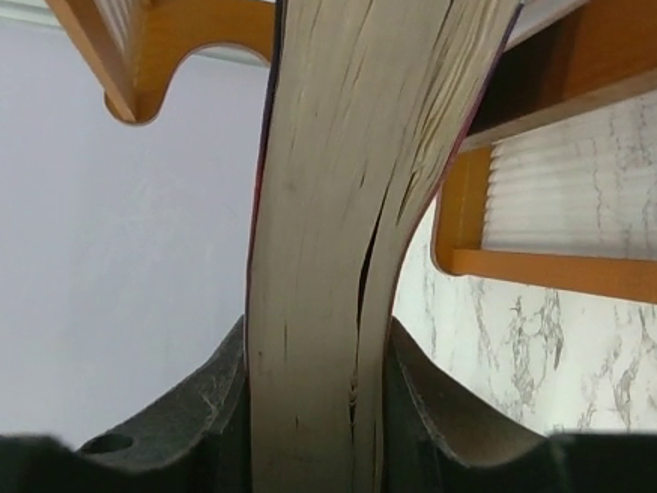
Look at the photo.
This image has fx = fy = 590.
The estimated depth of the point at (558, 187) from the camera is 0.391 m.
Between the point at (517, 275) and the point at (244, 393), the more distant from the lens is the point at (517, 275).
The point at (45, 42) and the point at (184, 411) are 0.787 m apart.
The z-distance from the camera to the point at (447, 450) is 0.067 m.
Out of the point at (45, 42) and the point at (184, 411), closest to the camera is the point at (184, 411).
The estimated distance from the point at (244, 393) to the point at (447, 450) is 0.038 m.
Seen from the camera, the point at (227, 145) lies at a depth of 0.800 m.
